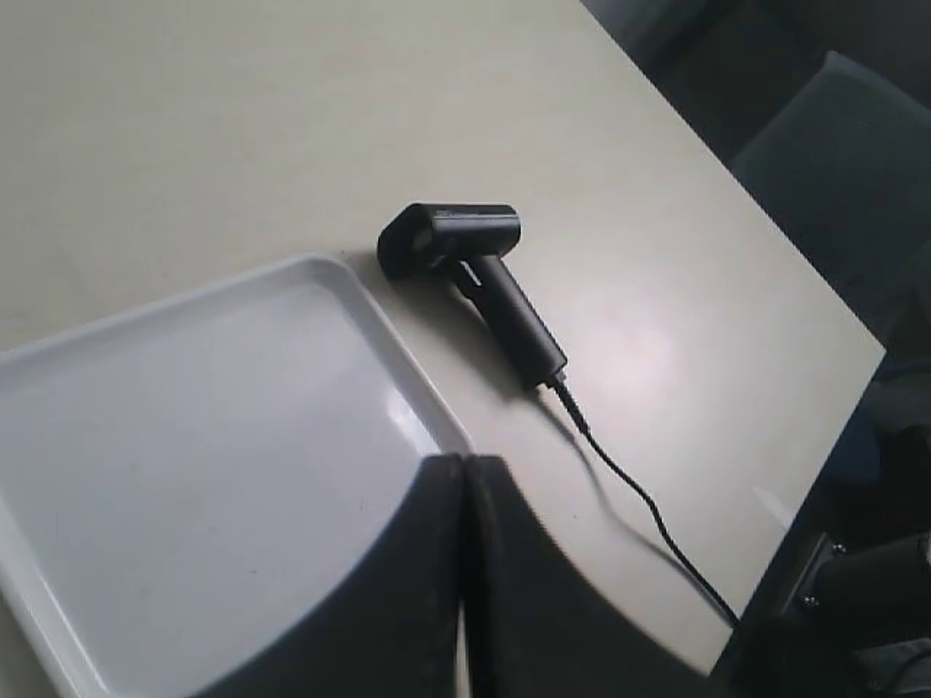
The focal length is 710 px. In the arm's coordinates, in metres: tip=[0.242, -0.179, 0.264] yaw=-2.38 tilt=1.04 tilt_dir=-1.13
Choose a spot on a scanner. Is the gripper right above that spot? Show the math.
Scanner: at (473, 278)
Where the gripper would land: below the image
Offset right in the image ~ 0.158 m
Offset up in the image ~ 0.290 m
Image right, in the arm's axes = (cos(yaw), sin(yaw)) = (cos(-2.38), sin(-2.38)) = (-0.724, -0.690)
Image up, in the arm's axes = (-sin(yaw), cos(yaw)) = (0.690, -0.724)
Move = offset right * image right + offset up * image up = 0.158 * (-0.724, -0.690) + 0.290 * (0.690, -0.724) = (0.086, -0.319) m
Goal = tip + move = (0.242, -0.179) + (0.086, -0.319) = (0.328, -0.498) m
Length of the move = sqrt(0.086**2 + (-0.319)**2) = 0.330 m
Lined up (within 0.02 m)? 0.330 >= 0.02, so no
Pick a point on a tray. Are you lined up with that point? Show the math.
Tray: at (176, 452)
Where the gripper would land: below the image
Offset right in the image ~ -0.018 m
Offset up in the image ~ 0.118 m
Image right, in the arm's axes = (cos(yaw), sin(yaw)) = (cos(-2.38), sin(-2.38)) = (-0.724, -0.690)
Image up, in the arm's axes = (-sin(yaw), cos(yaw)) = (0.690, -0.724)
Move = offset right * image right + offset up * image up = -0.018 * (-0.724, -0.690) + 0.118 * (0.690, -0.724) = (0.094, -0.073) m
Goal = tip + move = (0.242, -0.179) + (0.094, -0.073) = (0.336, -0.252) m
Length of the move = sqrt(0.094**2 + (-0.073)**2) = 0.119 m
Lined up (within 0.02 m)? 0.119 >= 0.02, so no
